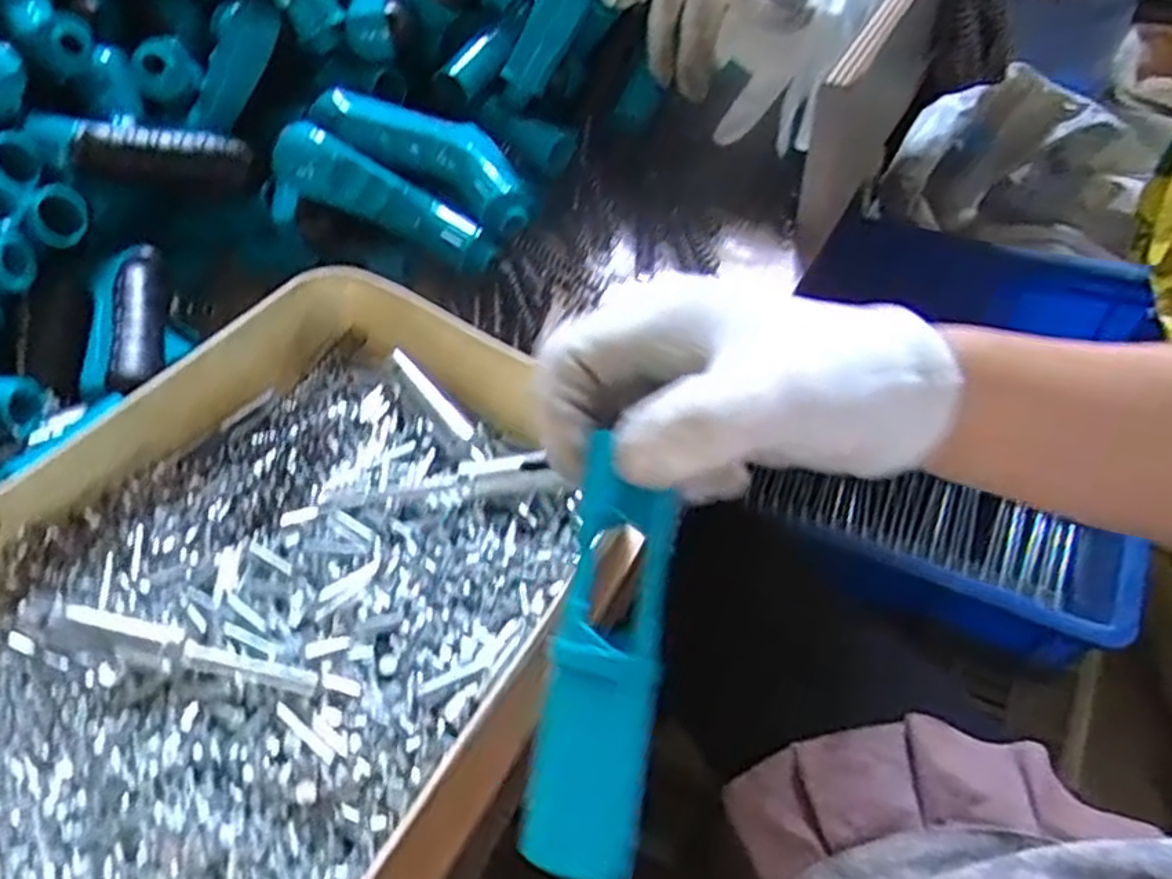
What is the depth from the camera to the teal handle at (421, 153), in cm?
54.6
